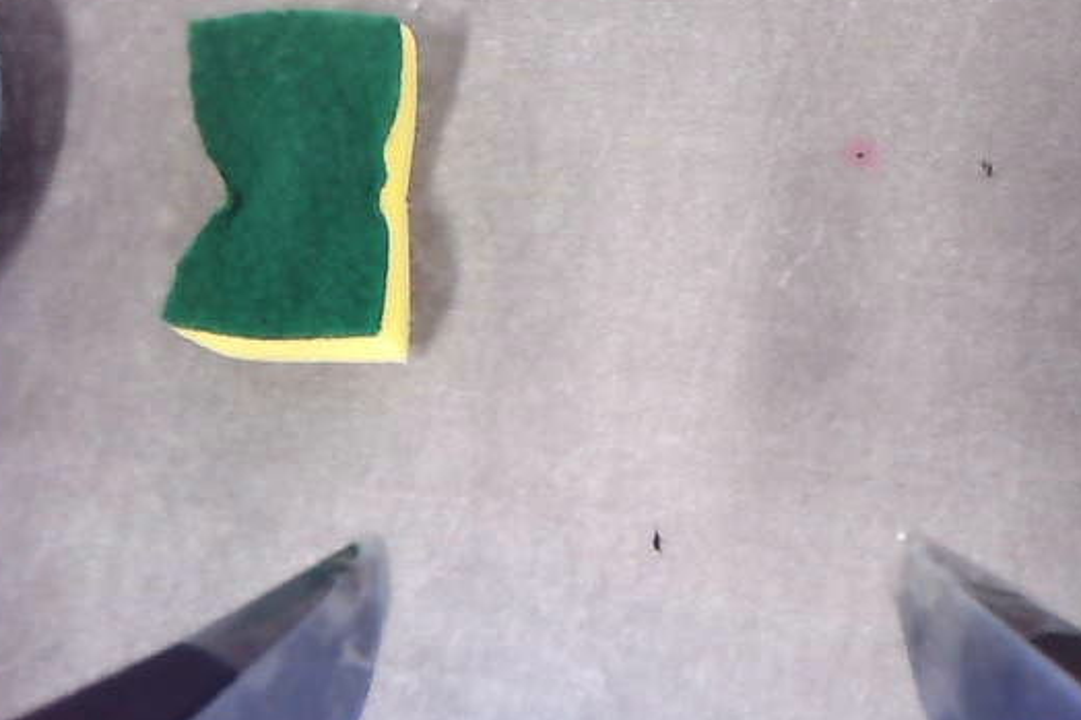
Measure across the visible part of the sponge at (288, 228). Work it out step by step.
Physical size ~ 10.6 cm
Endpoints: (285, 360), (295, 12)
Apparent size = sqrt((295 - 285)**2 + (360 - 12)**2) = 348 px
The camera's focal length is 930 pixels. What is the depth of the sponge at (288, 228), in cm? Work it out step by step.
Distance from the camera = focal length * physical size / apparent size = 930 * 10.6 / 348 = 28.3 cm
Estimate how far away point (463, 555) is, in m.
0.286
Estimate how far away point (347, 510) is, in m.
0.293
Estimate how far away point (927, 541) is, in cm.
26.8
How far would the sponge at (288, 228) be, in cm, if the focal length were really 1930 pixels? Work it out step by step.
Distance from the camera = focal length * physical size / apparent size = 1930 * 10.6 / 348 = 58.8 cm
